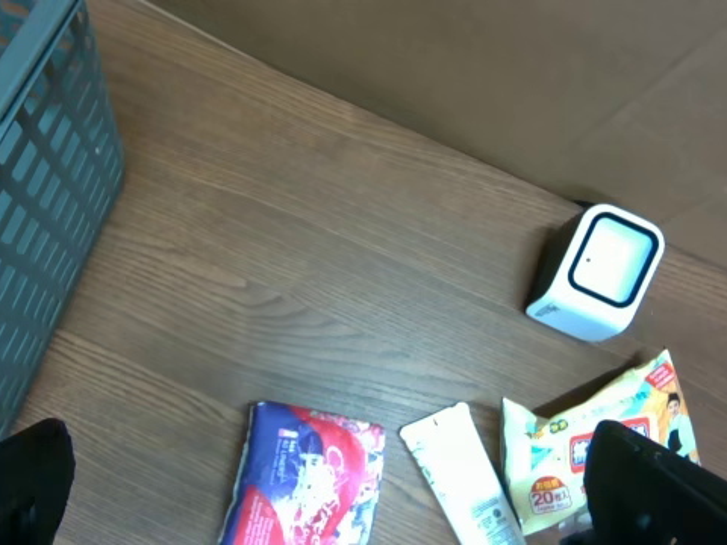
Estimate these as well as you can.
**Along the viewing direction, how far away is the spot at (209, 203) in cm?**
About 52.9 cm.

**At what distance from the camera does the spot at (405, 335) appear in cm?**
About 53.3 cm.

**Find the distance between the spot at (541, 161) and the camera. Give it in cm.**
About 58.2 cm.

